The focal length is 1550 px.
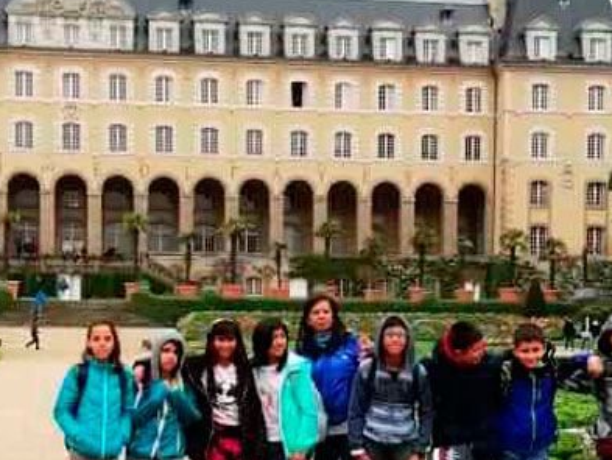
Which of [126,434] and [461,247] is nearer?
[126,434]

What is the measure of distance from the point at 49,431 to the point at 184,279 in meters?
43.7

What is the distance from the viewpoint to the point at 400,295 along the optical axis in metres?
56.1

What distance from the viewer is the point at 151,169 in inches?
2466

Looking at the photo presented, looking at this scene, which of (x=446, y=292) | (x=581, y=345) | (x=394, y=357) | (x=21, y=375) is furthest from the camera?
(x=446, y=292)

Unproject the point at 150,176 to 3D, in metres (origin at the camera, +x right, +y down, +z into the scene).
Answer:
(-6.30, -2.14, 62.67)

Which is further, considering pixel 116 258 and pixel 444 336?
pixel 116 258

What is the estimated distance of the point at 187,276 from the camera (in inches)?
2330

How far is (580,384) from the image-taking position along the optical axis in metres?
7.70

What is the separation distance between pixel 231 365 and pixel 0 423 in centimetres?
982

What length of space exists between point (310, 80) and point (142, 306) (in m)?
18.9

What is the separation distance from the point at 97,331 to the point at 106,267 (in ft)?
171

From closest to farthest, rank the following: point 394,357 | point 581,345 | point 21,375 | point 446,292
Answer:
point 394,357 → point 21,375 → point 581,345 → point 446,292

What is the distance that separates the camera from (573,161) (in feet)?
208

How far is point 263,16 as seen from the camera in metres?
64.3

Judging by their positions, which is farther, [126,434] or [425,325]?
[425,325]

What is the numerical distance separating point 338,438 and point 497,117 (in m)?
57.0

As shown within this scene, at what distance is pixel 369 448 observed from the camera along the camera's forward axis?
25.4 feet

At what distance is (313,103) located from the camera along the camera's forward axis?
209 feet

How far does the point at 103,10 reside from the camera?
204 feet

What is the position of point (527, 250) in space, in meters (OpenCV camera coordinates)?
(8.90, 0.81, 62.47)

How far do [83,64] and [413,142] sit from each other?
545 inches

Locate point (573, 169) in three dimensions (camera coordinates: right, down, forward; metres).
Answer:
(10.91, -2.48, 63.26)
